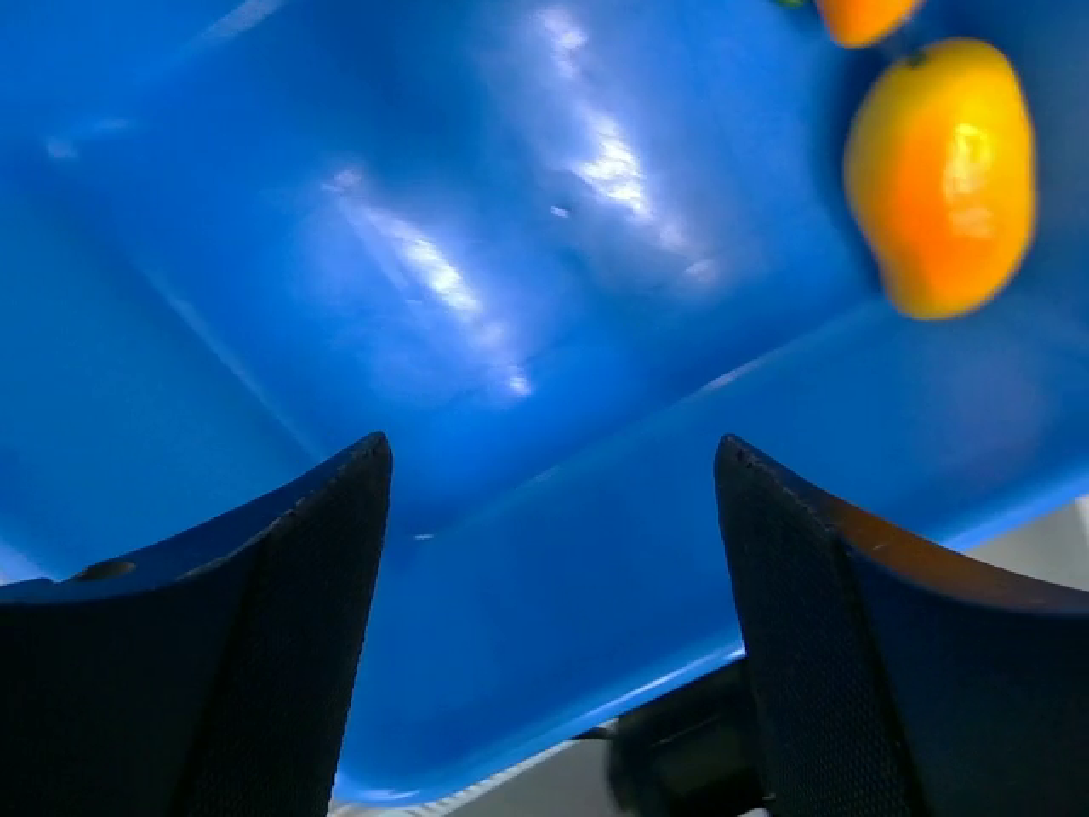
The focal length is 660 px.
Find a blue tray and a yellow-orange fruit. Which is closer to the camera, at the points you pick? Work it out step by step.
Blue tray: pixel (511, 256), depth: about 29.0 cm
Yellow-orange fruit: pixel (940, 176), depth: about 23.8 cm
Compare the depths: 23.8 < 29.0
Answer: yellow-orange fruit
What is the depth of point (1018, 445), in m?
0.251
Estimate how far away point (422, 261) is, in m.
0.289
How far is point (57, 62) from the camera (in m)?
0.226
